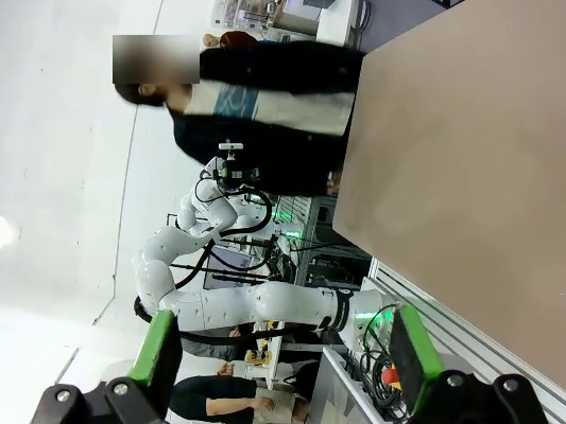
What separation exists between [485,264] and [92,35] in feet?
19.148

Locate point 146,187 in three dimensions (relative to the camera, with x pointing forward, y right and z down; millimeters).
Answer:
(5143, -1916, -348)

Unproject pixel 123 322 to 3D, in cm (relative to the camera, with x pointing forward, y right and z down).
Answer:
(460.2, -208.0, 146.1)

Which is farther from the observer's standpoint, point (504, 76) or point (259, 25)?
point (259, 25)

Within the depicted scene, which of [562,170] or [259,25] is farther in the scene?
[259,25]

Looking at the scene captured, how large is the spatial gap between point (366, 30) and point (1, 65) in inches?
207.21

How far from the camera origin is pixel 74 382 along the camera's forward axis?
3.114 meters

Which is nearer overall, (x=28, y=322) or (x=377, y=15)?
(x=377, y=15)

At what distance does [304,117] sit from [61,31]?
527.4 centimetres

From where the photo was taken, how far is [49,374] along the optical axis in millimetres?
3086

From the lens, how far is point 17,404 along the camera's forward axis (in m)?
2.490

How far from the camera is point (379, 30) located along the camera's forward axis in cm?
318.8

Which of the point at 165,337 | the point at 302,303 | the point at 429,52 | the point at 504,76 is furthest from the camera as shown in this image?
the point at 302,303

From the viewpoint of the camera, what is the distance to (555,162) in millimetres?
419

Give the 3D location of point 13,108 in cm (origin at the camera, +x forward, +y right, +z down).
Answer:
(460.3, -402.4, -154.6)

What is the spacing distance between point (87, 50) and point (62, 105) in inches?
34.92

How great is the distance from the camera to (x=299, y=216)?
90.68 inches

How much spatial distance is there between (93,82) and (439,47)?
529.2 centimetres

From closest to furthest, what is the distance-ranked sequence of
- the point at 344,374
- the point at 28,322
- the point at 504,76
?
the point at 504,76
the point at 344,374
the point at 28,322

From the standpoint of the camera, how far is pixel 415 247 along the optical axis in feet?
2.466

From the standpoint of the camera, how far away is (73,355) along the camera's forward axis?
3.548 meters

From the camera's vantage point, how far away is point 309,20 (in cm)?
432.9

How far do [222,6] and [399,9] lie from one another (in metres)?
3.198
